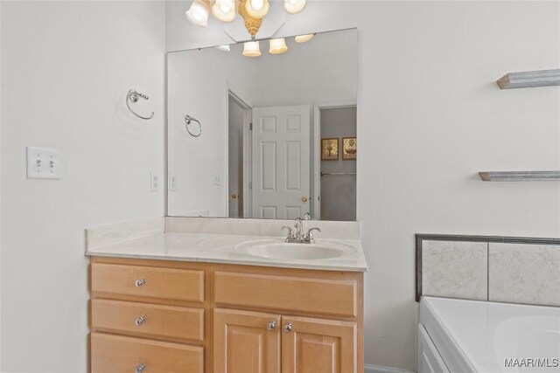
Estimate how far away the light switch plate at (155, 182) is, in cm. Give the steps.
Edges: (154, 173), (154, 192)
Physical size ≈ 11.5 cm
Size in the image = 192 − 173 = 19 px
Focal length ≈ 300 px
Distance from the camera = focal length × physical size / size in the image = 300 × 11.5 / 19 = 181.6 cm
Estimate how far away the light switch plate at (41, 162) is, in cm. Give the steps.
Edges: (26, 162), (59, 162)
Physical size ≈ 12.4 cm
Size in the image = 59 − 26 = 33 px
Distance from the camera = focal length × physical size / size in the image = 300 × 12.4 / 33 = 112.7 cm
